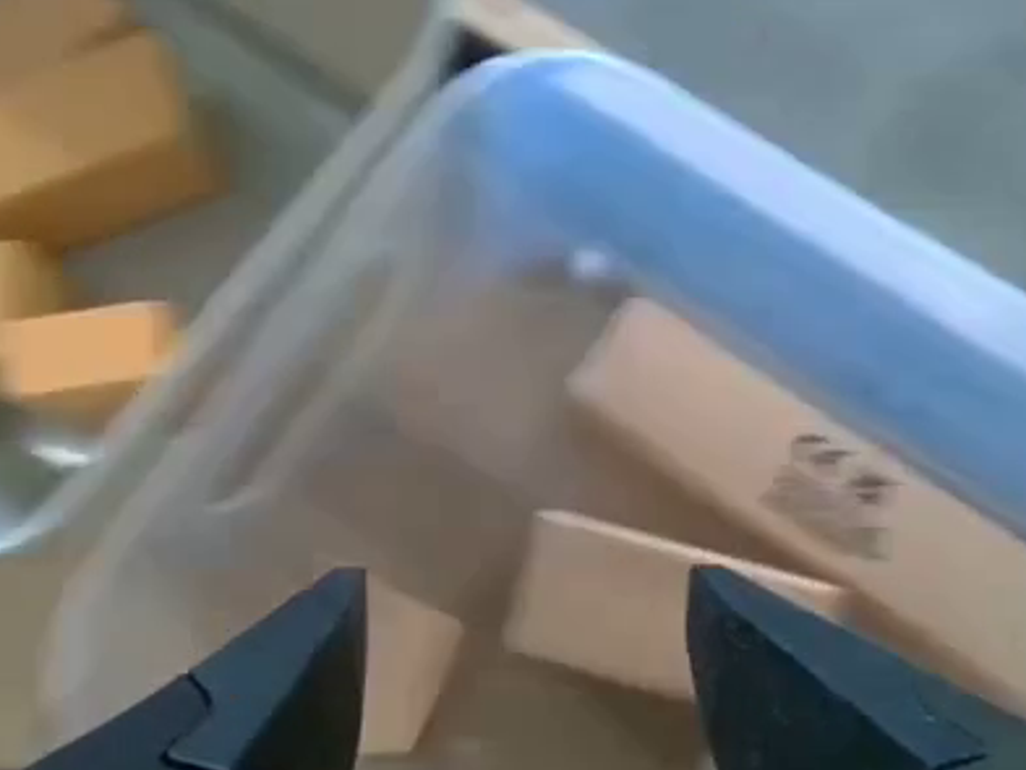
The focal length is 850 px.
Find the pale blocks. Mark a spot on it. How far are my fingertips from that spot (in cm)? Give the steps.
Where the fingertips would meet: pixel (535, 601), depth ≈ 10.9 cm
Pale blocks: pixel (609, 612), depth ≈ 16.7 cm
Ahead = object depth − fingertip depth = 16.7 − 10.9 = 5.8 cm
Right of the fingertips ≈ 2.0 cm
Down from the fingertips ≈ 1.2 cm
Total distance = √(ahead² + right² + down²) = √(5.8² + 2.0² + 1.2²) = 6.3 cm
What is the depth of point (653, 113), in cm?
14.4
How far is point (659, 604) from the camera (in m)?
0.167
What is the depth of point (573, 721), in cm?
20.1
